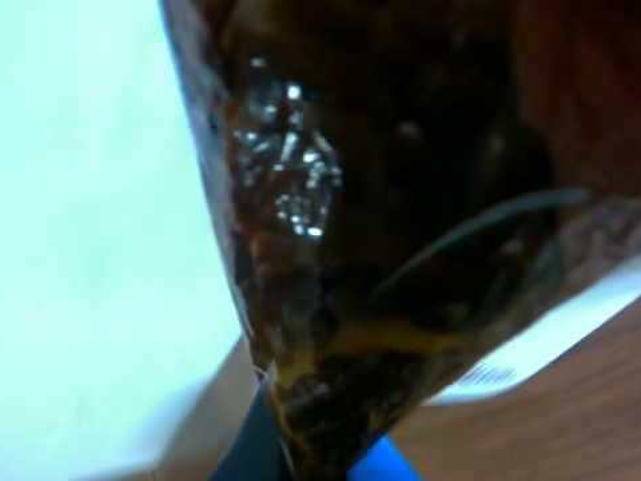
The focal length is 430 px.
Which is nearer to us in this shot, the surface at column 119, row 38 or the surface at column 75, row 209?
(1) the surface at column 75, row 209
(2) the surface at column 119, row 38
2
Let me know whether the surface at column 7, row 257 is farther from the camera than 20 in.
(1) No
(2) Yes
1
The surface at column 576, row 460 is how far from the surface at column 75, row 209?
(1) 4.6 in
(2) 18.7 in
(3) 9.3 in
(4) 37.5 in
3
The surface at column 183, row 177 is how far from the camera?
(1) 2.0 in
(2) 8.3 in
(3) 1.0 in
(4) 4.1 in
2
